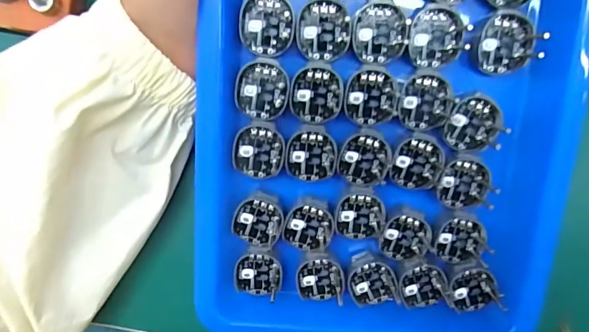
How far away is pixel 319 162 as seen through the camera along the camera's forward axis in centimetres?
21.5

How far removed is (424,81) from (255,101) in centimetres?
8.2

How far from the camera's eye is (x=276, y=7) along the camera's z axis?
197 millimetres

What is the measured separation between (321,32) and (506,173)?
121mm

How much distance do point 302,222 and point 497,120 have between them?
109mm

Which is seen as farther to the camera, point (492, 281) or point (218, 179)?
point (492, 281)

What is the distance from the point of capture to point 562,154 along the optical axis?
199 millimetres

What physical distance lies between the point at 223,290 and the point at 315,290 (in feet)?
0.162

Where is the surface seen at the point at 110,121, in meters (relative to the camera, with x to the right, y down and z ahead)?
(-0.082, -0.020, 0.190)

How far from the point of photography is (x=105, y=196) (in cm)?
20.6

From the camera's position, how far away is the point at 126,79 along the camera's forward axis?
0.183 meters

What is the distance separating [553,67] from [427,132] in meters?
0.063

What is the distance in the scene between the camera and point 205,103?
0.195 metres

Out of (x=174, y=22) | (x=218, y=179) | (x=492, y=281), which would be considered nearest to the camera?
(x=174, y=22)

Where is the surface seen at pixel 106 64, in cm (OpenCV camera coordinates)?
(-7.9, -4.3, 18.0)

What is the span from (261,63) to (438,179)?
0.343 ft

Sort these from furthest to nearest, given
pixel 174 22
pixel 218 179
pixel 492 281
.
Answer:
pixel 492 281, pixel 218 179, pixel 174 22

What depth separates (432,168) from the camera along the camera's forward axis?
0.701 feet

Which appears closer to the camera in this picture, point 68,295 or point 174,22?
point 174,22

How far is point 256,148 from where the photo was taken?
21.2cm

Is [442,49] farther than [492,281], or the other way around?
[492,281]

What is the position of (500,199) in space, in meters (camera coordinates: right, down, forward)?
(0.108, 0.018, 0.225)

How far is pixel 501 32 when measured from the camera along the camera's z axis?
201 millimetres
